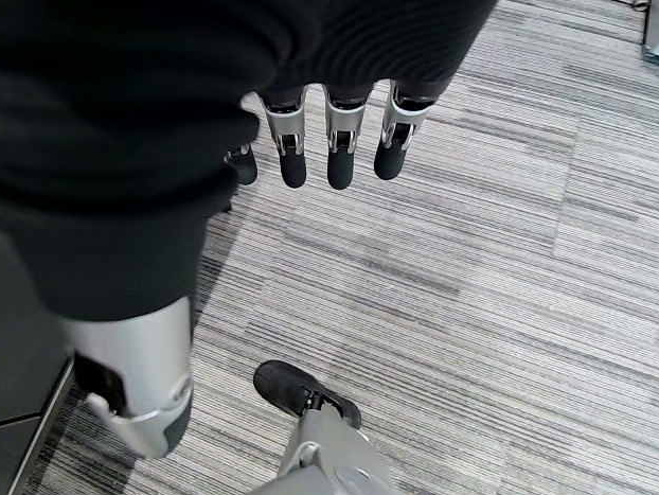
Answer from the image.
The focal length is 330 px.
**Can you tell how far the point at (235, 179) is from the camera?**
6.3 cm

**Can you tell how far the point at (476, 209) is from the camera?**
61.4 cm

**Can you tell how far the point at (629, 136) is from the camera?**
64.7 cm

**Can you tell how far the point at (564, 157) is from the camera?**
63.8 cm

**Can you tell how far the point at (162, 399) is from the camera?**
7.5 cm

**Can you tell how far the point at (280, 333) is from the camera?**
55.4 cm

